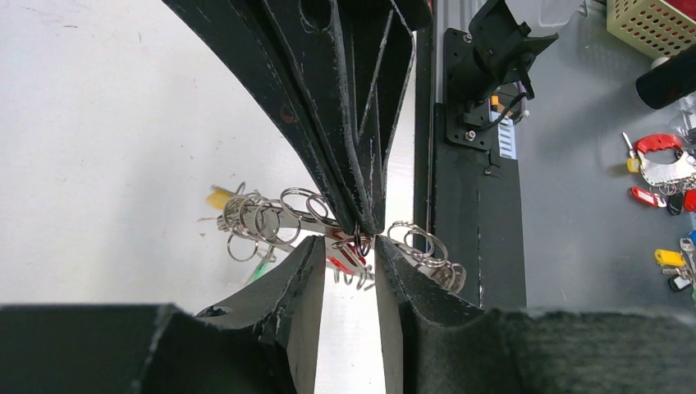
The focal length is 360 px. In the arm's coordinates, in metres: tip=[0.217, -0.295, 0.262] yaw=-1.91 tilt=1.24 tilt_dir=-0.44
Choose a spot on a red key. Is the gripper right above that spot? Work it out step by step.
Red key: pixel (345, 255)
Spot straight below the gripper: (345, 247)
Gap right in the picture ≈ 0.001 m
Gap up in the picture ≈ -0.004 m
Picture right, in the arm's axes = (cos(yaw), sin(yaw)) = (cos(-1.91), sin(-1.91)) = (-0.333, -0.943)
Picture up, in the arm's axes = (-sin(yaw), cos(yaw)) = (0.943, -0.333)
Move = gap right · picture right + gap up · picture up = 0.001 · (-0.333, -0.943) + (-0.004) · (0.943, -0.333) = (-0.004, 0.000) m
New position = tip + move = (0.217, -0.295) + (-0.004, 0.000) = (0.213, -0.295) m
Distance to move = √((-0.004)² + 0.000²) = 0.004 m
Lined up (within 0.02 m)? 0.004 < 0.02, so yes
